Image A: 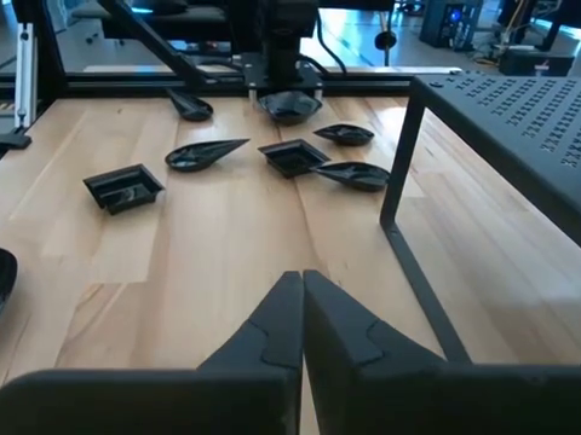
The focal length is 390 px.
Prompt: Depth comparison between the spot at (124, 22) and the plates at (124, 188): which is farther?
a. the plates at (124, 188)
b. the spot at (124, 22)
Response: b. the spot at (124, 22)

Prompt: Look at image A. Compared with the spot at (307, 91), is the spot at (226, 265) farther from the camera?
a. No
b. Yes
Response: a. No

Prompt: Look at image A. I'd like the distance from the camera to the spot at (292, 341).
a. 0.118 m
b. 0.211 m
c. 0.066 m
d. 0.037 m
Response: c. 0.066 m

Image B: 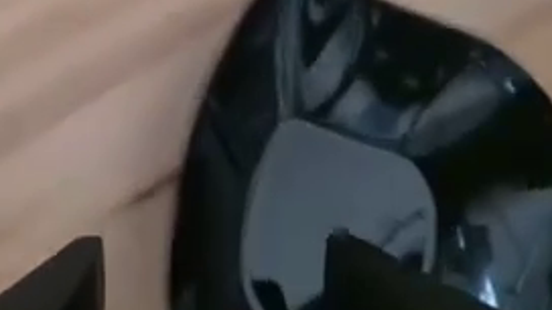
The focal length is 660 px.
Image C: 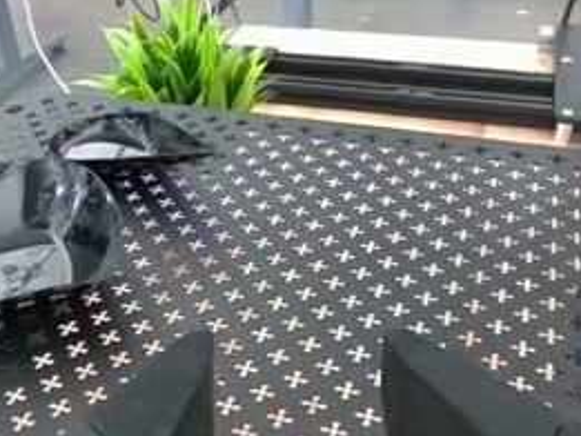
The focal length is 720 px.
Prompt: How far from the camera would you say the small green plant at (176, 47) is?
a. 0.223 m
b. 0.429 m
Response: b. 0.429 m

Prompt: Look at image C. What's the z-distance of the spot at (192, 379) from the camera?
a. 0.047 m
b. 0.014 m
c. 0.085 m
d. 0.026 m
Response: c. 0.085 m

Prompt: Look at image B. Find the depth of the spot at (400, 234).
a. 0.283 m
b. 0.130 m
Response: b. 0.130 m

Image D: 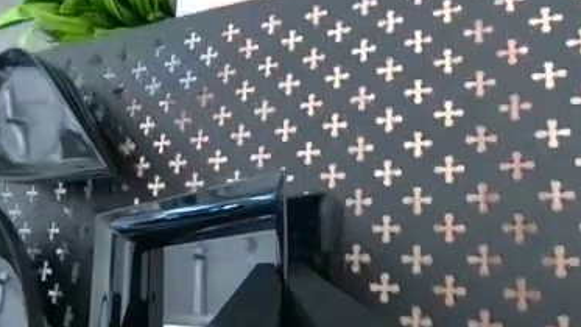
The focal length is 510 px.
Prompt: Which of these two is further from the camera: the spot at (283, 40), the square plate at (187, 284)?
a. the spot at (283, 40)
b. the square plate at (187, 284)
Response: a. the spot at (283, 40)

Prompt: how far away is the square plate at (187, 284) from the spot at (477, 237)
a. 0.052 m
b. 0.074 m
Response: b. 0.074 m

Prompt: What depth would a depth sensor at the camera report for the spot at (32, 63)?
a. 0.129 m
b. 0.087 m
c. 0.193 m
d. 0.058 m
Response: c. 0.193 m

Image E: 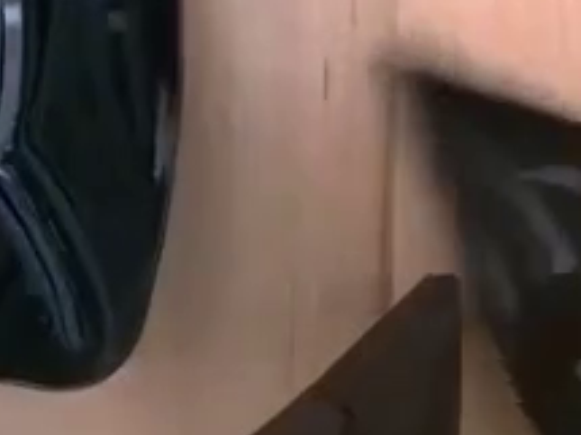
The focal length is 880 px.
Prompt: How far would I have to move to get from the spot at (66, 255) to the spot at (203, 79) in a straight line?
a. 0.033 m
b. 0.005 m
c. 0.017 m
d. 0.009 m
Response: a. 0.033 m

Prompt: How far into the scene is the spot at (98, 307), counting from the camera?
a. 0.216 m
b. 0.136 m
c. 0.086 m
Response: c. 0.086 m

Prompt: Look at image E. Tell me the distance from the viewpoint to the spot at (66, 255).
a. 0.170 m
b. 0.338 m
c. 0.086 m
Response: c. 0.086 m

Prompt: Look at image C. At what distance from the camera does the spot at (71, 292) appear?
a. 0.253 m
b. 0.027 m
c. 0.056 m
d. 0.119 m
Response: a. 0.253 m

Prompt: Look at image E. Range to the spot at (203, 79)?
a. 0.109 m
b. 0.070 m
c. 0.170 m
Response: a. 0.109 m

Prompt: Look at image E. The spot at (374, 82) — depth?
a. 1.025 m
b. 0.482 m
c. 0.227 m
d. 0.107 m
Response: d. 0.107 m

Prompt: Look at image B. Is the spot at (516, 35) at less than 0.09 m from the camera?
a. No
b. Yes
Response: a. No

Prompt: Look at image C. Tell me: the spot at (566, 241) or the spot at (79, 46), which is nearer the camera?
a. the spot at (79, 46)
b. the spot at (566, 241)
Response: b. the spot at (566, 241)

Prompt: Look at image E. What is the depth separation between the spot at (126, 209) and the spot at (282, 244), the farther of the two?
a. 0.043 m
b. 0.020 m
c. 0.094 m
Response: b. 0.020 m

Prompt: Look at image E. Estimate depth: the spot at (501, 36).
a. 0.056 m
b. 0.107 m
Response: b. 0.107 m

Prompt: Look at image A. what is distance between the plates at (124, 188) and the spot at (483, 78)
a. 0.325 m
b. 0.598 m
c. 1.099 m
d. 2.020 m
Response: a. 0.325 m

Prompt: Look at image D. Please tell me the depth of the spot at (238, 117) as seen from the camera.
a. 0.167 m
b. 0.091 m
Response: a. 0.167 m

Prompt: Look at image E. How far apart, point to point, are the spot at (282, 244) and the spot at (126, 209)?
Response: 0.025 m.

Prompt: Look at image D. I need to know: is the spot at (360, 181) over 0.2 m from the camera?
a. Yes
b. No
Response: b. No

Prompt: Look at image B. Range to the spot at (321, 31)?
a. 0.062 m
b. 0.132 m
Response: b. 0.132 m

